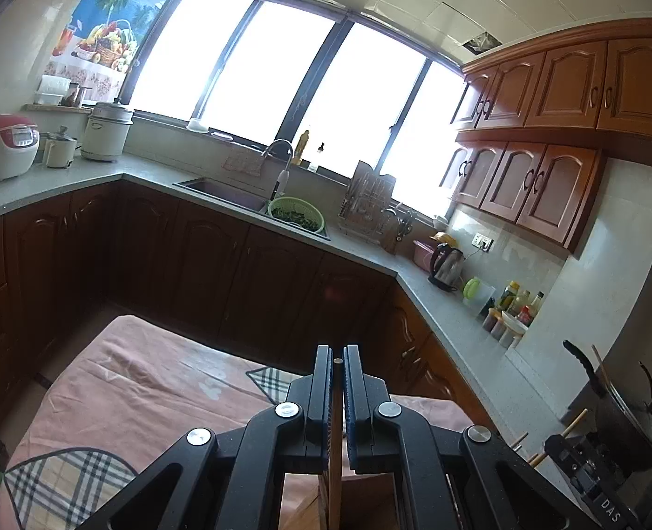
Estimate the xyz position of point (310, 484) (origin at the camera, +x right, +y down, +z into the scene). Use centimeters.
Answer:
(-1.9, 25.1, 27.5)

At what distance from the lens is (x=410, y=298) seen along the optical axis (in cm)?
115.1

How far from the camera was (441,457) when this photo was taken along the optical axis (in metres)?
0.064

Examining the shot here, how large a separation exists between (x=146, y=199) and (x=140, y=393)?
1037 mm

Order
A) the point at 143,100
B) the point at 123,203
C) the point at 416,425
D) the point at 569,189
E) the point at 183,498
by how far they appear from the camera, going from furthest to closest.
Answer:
1. the point at 143,100
2. the point at 123,203
3. the point at 569,189
4. the point at 416,425
5. the point at 183,498

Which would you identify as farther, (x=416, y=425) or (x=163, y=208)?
(x=163, y=208)

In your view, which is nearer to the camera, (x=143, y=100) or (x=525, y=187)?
(x=525, y=187)

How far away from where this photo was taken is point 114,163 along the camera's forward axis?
1.156 metres

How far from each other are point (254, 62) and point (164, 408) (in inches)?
74.62

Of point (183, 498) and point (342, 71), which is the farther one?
point (342, 71)

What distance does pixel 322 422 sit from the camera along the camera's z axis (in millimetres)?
79

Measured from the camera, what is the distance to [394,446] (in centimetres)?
6.9

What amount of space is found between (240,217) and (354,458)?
1.171 m

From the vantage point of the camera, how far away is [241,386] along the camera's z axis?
390 millimetres

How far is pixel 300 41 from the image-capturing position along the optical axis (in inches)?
58.71

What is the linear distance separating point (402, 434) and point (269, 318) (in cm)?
129.1

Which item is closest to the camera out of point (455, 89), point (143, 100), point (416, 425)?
point (416, 425)

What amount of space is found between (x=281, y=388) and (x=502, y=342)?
970 millimetres

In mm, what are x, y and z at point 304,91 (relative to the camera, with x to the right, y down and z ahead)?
(-134, -1062, 1595)

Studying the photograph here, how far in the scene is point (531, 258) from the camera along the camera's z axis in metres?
1.242

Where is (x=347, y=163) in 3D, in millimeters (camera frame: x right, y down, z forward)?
(129, -638, 1791)

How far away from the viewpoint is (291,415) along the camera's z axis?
0.078m

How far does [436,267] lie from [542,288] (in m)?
0.587
